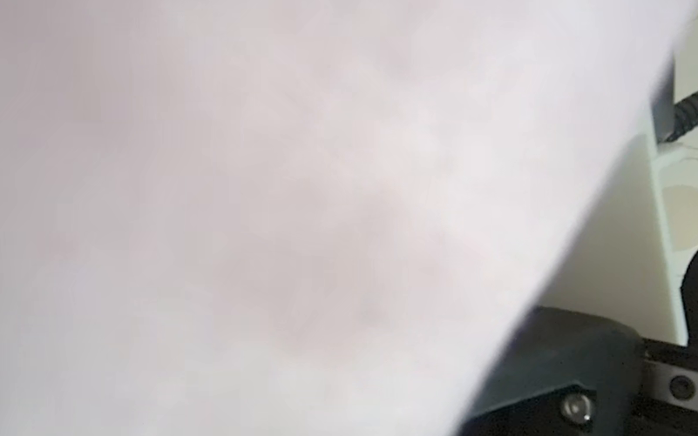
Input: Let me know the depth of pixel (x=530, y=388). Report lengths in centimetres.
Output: 14 centimetres.
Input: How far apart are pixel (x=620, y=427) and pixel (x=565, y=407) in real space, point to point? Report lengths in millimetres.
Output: 18 millimetres.
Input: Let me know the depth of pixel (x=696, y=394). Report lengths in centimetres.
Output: 15 centimetres.
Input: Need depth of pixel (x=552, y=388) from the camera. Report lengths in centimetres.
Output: 14 centimetres.
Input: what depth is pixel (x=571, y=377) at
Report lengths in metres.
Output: 0.14 metres.
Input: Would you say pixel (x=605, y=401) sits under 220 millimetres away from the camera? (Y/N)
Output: Y.
